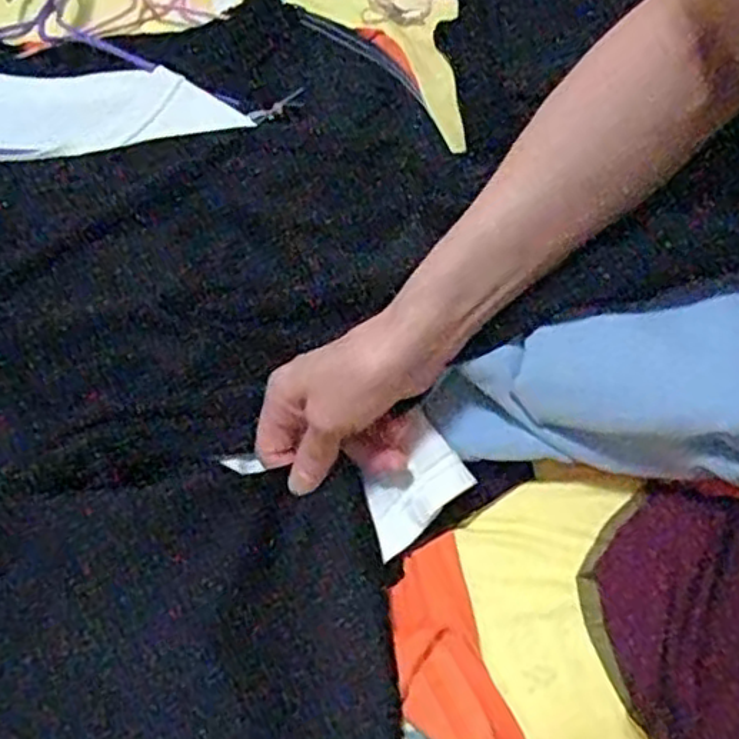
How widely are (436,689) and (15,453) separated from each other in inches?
11.80

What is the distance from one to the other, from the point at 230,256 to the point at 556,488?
265 mm

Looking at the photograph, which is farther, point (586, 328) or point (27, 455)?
point (27, 455)

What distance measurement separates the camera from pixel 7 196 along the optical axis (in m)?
0.56

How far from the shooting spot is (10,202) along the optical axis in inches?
22.11

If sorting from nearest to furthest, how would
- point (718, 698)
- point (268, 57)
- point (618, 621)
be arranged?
point (718, 698), point (618, 621), point (268, 57)

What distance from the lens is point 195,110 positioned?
0.61 meters

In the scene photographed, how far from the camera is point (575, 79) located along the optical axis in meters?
0.41

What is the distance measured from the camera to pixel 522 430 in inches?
18.37

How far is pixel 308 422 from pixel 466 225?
130mm

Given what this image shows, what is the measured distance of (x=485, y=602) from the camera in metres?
0.47

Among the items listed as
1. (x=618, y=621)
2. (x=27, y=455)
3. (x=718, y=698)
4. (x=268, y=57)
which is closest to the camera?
(x=718, y=698)

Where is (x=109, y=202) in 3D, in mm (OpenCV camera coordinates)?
(-176, -114, 568)

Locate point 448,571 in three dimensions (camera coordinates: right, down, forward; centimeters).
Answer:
(4.3, 10.9, 47.2)

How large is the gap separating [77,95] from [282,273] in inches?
8.21

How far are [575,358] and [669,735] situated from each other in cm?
18.3

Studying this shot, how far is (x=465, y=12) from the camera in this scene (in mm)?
666

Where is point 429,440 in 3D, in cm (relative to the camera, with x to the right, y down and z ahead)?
(3.4, 4.0, 48.2)

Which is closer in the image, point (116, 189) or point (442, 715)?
point (442, 715)

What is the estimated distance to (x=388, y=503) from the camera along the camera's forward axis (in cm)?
47.7

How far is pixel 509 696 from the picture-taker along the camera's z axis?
0.44 metres

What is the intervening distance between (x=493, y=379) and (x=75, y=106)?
37.3 cm

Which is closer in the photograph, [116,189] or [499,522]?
[499,522]
